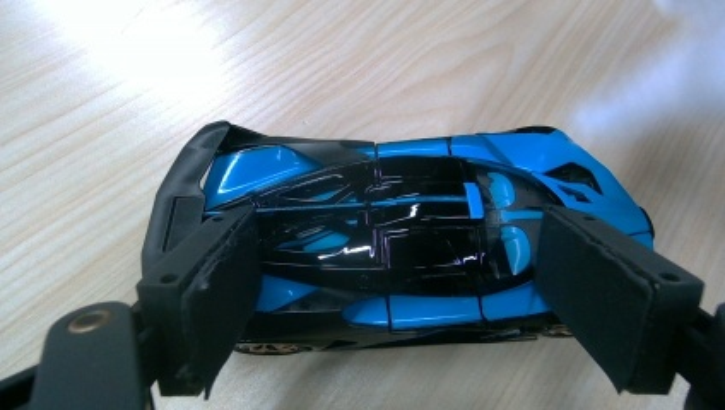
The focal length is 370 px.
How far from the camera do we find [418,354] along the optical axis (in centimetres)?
11.5

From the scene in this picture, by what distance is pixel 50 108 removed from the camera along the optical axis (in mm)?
170

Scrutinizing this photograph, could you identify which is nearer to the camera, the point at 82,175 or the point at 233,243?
the point at 233,243

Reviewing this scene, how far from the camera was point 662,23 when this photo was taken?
195 millimetres

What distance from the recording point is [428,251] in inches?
3.53

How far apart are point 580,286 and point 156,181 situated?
0.15m

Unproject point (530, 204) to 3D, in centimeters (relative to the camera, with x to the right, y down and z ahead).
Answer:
(4.4, 0.0, 9.7)

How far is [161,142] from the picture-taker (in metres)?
0.16

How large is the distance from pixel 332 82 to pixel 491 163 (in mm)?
100

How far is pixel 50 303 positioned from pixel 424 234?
12.8 cm

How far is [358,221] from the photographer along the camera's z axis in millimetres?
92

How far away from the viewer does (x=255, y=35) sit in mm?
194

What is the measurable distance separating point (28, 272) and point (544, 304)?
0.17 meters

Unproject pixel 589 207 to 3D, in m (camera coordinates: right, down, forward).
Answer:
(0.060, 0.001, 0.099)

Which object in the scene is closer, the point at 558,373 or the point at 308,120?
the point at 558,373

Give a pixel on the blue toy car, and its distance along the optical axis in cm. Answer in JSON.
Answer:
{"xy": [402, 231], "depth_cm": 9.1}

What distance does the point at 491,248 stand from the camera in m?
0.09
